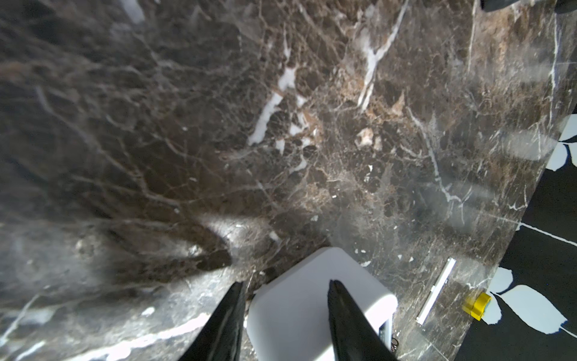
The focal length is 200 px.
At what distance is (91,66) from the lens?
62 millimetres

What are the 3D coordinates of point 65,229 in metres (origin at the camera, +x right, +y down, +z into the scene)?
(-0.075, 0.018, 0.069)

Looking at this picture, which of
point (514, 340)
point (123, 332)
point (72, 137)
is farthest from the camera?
point (514, 340)

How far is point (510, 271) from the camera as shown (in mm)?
507

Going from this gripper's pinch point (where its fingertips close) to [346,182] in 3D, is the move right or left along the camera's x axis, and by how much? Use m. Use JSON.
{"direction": "right", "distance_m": 0.042}

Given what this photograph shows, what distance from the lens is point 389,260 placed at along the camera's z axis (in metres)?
0.194

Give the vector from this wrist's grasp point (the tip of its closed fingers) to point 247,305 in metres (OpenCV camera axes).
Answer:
(-0.021, 0.021, 0.023)

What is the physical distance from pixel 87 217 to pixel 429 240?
11.43 inches

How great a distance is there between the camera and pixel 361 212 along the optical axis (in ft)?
0.496

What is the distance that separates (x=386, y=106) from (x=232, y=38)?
0.106 meters

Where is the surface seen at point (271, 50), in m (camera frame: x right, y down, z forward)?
(-0.005, -0.051, 0.088)

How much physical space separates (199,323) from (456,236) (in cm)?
32.5

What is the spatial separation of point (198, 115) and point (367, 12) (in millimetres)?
102

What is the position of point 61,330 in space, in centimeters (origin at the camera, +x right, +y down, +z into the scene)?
(-8.4, 5.5, 7.6)

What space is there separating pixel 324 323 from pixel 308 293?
0.050 feet

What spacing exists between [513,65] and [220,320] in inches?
13.96

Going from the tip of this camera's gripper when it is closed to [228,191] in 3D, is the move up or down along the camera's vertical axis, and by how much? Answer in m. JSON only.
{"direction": "up", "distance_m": 0.044}

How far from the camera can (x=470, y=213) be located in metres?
0.279

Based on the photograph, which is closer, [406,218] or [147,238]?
[147,238]

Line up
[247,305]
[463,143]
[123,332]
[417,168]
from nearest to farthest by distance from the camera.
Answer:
1. [123,332]
2. [247,305]
3. [417,168]
4. [463,143]

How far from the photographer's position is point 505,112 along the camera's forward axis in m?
0.246

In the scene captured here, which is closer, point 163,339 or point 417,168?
point 163,339

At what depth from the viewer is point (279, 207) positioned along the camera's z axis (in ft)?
0.368

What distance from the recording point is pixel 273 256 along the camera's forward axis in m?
0.119

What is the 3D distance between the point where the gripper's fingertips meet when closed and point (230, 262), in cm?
3.0

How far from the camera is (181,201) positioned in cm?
8.6

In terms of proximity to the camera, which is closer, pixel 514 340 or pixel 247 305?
pixel 247 305
